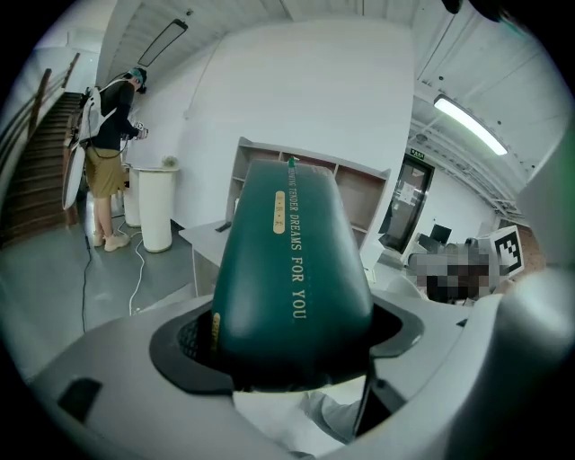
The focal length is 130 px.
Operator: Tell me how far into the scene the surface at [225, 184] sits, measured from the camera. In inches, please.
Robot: About 40.4 in from the camera.
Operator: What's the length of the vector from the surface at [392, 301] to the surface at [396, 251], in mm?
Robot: Just about 3548 mm.
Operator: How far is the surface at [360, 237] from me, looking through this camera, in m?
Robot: I'd say 0.694 m.
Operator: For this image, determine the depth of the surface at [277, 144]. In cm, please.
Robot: 82.3 cm.
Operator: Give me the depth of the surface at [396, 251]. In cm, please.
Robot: About 261.3 cm.
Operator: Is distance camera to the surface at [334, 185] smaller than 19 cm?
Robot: yes
